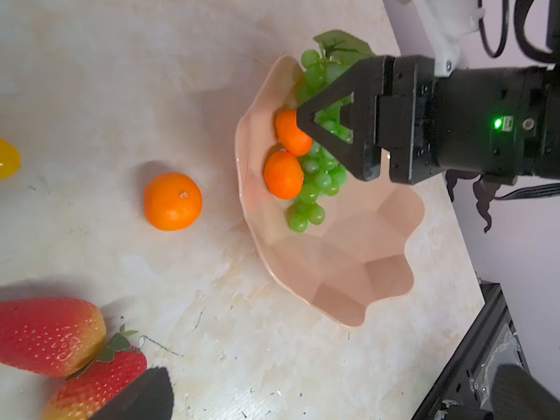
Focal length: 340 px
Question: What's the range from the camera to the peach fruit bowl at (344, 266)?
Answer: 36.3 cm

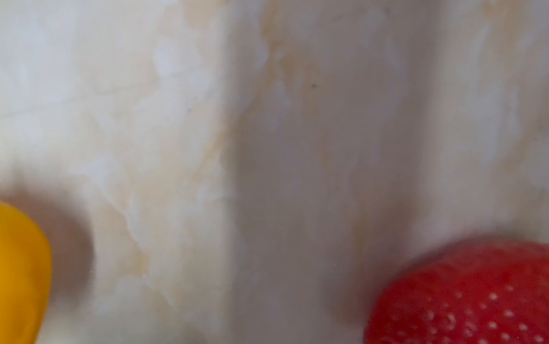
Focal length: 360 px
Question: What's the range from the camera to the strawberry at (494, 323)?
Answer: 9.7 cm

